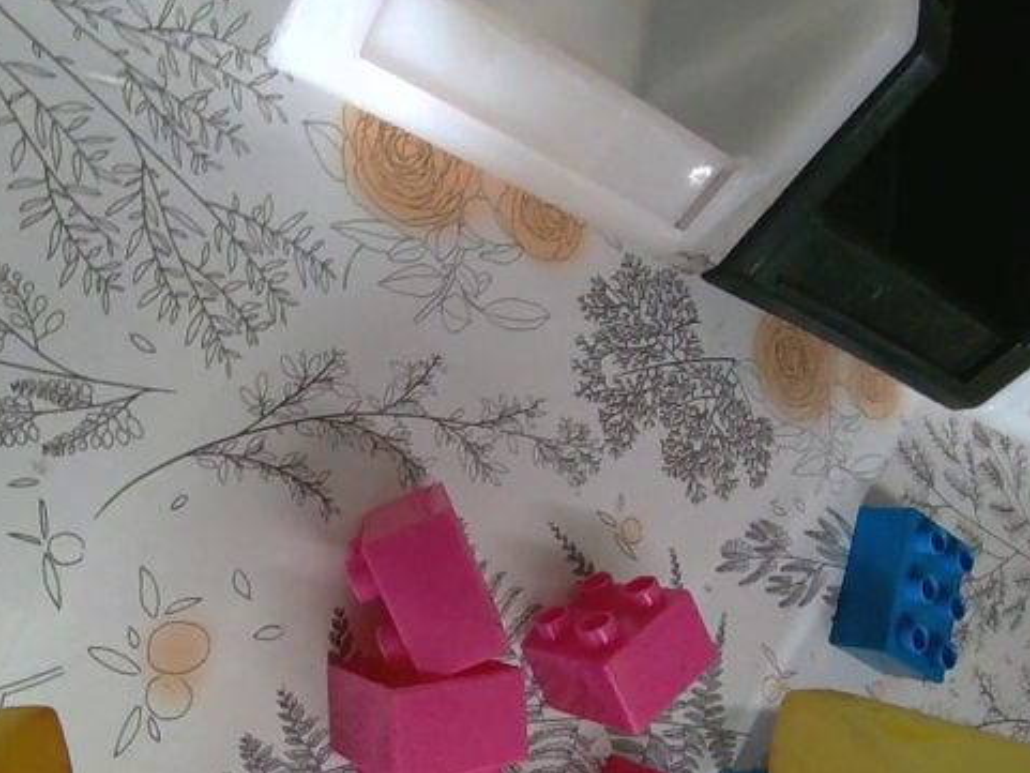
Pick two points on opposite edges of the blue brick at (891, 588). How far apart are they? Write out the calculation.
True size ≈ 3.7 cm
Edges: (844, 578), (963, 604)
Size in pixels = √((963 − 844)² + (604 − 578)²) = 122 px
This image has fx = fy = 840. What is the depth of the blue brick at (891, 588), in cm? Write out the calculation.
Distance from the camera = focal length × true size ÷ size in pixels = 840 × 3.7 ÷ 122 = 25.5 cm
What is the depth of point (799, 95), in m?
0.19
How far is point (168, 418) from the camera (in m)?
0.17
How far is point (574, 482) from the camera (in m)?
0.22
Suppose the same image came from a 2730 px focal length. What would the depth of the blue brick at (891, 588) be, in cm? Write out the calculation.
Distance from the camera = focal length × true size ÷ size in pixels = 2730 × 3.7 ÷ 122 = 82.8 cm
